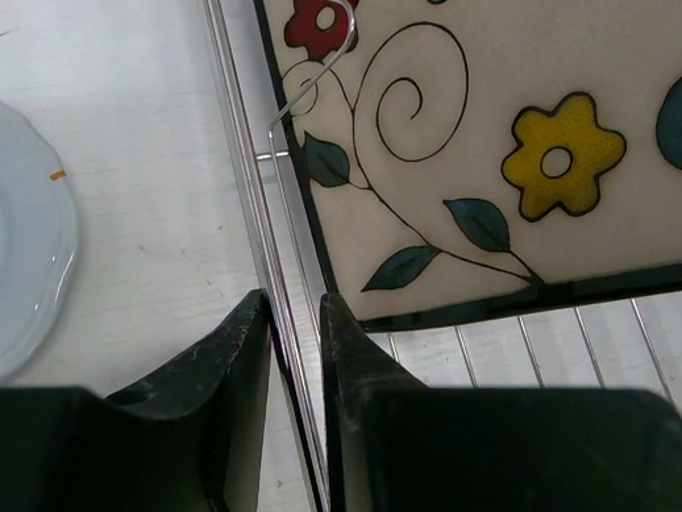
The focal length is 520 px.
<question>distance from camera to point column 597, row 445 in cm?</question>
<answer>approximately 3.3 cm</answer>
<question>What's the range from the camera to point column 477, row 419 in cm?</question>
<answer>approximately 3.4 cm</answer>
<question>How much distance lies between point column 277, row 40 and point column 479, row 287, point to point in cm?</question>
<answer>approximately 13.7 cm</answer>
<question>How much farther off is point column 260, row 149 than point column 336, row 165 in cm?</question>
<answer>approximately 5.3 cm</answer>
